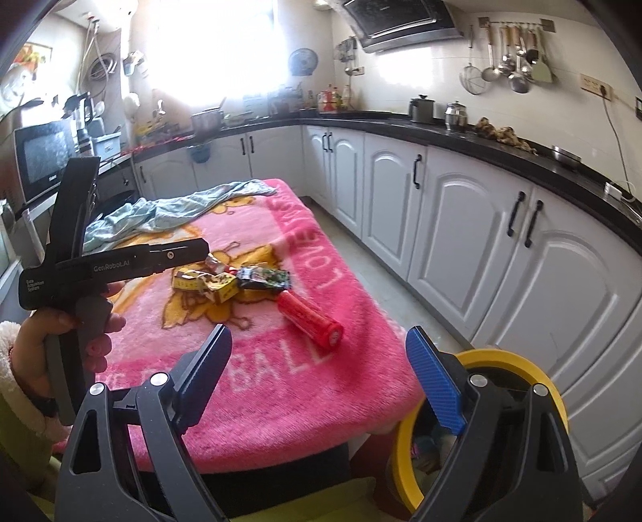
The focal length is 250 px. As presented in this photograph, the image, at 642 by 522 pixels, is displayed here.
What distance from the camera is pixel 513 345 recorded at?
548 millimetres

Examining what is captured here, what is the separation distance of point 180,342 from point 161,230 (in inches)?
15.69

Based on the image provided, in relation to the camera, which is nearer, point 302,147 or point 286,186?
point 286,186

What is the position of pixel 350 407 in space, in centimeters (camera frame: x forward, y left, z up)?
(20.7, -3.1, -13.8)

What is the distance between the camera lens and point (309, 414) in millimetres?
203

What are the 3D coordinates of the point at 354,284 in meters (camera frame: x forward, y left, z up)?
(0.347, -0.050, -0.029)

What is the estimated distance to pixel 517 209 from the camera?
1.505ft

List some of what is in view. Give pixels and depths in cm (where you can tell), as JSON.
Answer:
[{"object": "yellow-rimmed bin", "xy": [501, 357], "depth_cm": 27.3}, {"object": "crumpled light-blue cloth", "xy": [181, 208], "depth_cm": 62.3}, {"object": "black counter", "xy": [441, 133], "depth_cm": 61.5}, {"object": "red can", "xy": [309, 318], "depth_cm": 26.8}, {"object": "microwave", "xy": [43, 156]}]

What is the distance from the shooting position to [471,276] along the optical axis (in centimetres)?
68.8

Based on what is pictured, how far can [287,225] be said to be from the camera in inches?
19.77

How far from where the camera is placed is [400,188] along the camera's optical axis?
0.911 m

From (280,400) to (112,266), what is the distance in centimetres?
19.4

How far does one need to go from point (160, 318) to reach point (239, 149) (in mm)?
1571

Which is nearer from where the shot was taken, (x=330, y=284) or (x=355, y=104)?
(x=330, y=284)

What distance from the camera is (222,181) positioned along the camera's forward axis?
5.286ft

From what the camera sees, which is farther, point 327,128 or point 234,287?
point 327,128

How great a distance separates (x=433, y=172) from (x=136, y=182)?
1.791 m

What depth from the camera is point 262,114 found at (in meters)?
1.885
